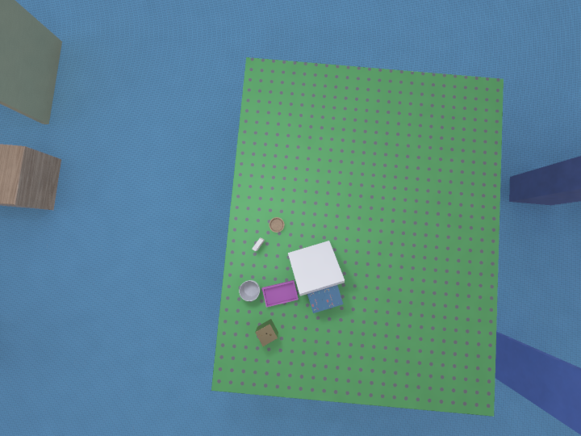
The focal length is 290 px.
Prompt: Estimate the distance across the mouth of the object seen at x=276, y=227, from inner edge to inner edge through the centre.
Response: 5 centimetres

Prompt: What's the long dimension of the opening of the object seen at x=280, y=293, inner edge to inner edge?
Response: 11 centimetres

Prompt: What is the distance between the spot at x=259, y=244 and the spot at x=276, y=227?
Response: 11 centimetres

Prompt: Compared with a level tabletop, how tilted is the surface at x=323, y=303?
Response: 0°

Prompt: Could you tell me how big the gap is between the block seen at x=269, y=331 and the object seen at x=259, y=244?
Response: 26 centimetres

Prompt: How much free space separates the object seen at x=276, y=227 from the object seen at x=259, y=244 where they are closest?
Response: 5 centimetres

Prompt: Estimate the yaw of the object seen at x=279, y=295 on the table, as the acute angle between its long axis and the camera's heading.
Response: 76°

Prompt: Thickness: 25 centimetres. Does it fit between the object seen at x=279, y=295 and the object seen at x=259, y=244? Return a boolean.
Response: false

